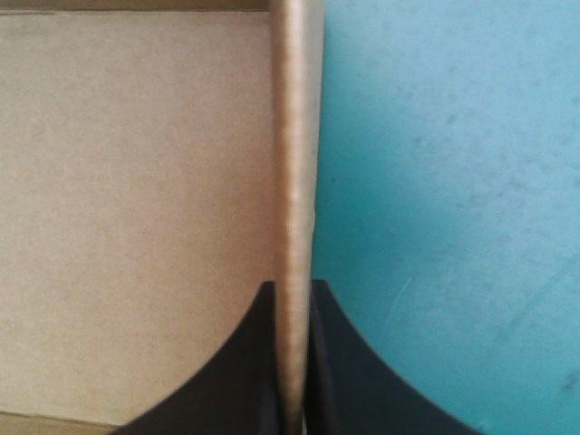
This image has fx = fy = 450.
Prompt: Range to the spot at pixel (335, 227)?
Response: The camera is 0.177 meters from the spot at pixel (335, 227).

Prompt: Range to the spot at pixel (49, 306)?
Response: The camera is 0.185 meters from the spot at pixel (49, 306).

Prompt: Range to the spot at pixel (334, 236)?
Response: The camera is 0.177 meters from the spot at pixel (334, 236).

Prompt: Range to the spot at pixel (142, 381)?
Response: The camera is 0.187 meters from the spot at pixel (142, 381).

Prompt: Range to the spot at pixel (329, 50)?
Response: The camera is 0.166 meters from the spot at pixel (329, 50).

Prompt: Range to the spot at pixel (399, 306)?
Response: The camera is 0.178 meters from the spot at pixel (399, 306).

